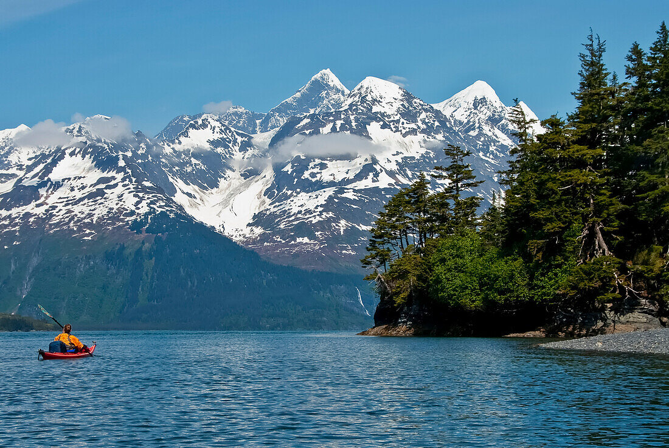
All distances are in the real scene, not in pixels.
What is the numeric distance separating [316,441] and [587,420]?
13574 millimetres

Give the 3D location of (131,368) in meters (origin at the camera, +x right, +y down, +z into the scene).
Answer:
(-20.71, 14.75, 71.69)

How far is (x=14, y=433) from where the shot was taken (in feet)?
108

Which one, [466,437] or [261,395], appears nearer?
[466,437]

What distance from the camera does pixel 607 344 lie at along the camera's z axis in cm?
7762

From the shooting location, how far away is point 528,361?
6512 centimetres

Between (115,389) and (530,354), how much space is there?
42803 mm

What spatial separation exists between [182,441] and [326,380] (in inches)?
968

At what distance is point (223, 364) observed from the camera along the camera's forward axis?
252ft

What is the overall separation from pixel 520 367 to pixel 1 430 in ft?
135

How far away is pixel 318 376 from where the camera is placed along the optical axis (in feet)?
190

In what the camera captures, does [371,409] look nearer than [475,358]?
Yes

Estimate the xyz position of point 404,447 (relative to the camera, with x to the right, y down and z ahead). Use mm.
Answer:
(2917, 9283, 29156)

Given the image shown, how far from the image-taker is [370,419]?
35719 mm

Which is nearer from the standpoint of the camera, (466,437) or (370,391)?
(466,437)

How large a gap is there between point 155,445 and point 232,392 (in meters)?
17.8

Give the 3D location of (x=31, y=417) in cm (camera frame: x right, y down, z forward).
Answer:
(-1628, 1039, 3778)

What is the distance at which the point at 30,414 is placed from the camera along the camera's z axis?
127 feet

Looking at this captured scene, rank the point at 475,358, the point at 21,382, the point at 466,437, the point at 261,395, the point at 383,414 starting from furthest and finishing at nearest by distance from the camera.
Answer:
the point at 475,358 > the point at 21,382 > the point at 261,395 > the point at 383,414 > the point at 466,437

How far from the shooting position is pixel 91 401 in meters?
44.3

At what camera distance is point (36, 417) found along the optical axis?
37.5 m

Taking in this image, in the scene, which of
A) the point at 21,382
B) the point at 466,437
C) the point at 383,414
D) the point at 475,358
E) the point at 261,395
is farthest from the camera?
the point at 475,358

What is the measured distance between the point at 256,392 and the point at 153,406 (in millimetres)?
8089
